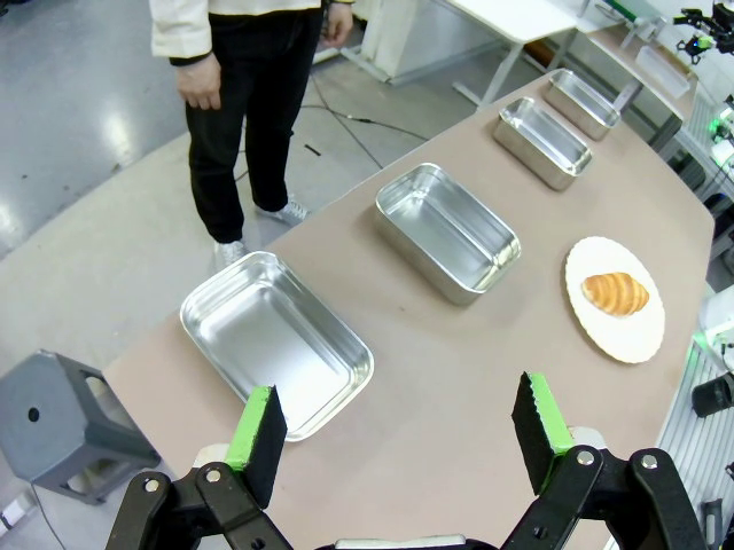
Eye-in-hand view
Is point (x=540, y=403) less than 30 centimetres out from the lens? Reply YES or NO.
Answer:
YES.
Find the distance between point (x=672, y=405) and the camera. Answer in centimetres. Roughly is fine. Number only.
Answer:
71
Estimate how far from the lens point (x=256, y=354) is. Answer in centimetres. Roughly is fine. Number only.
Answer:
44
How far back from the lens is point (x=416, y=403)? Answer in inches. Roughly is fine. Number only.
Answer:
18
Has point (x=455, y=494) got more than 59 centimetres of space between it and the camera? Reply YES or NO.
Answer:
NO.
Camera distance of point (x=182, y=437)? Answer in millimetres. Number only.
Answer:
385
